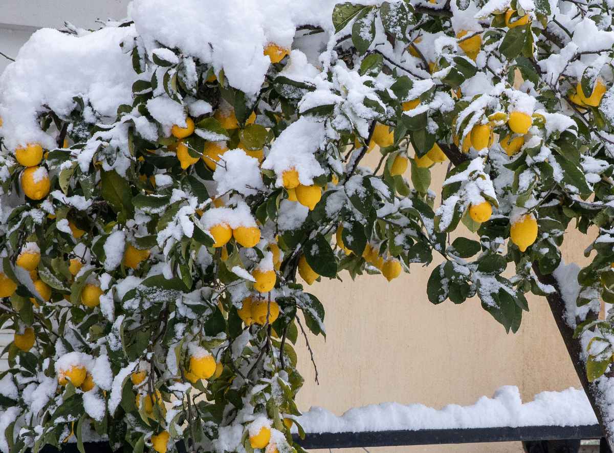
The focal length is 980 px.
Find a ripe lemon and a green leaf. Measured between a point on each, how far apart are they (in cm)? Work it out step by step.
Ripe lemon: at (524, 231), depth ≈ 217.1 cm
Green leaf: at (117, 193), depth ≈ 219.9 cm
Gap across the image ≈ 91.1 cm
Depth gap = 219.9 - 217.1 = 2.8 cm
Distance = sqrt(gap across the image^2 + depth gap^2) = sqrt(91.1^2 + 2.8^2) = 91.1 cm
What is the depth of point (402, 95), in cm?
206.5
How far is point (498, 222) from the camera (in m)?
2.270
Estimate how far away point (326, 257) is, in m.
2.346
